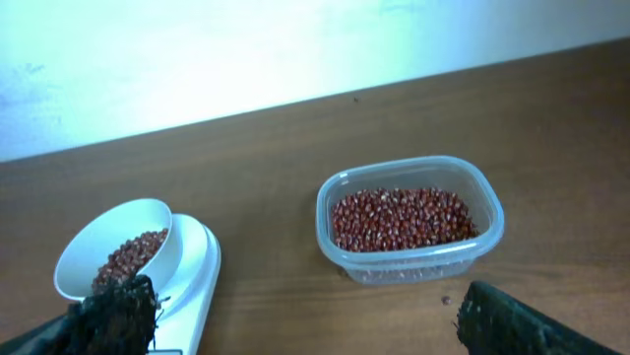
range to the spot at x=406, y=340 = 278 millimeters
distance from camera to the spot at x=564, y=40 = 557 millimeters
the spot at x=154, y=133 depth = 670 millimeters
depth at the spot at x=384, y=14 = 531 millimeters
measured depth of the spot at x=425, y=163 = 328 millimeters
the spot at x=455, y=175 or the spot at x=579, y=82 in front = The spot at x=455, y=175
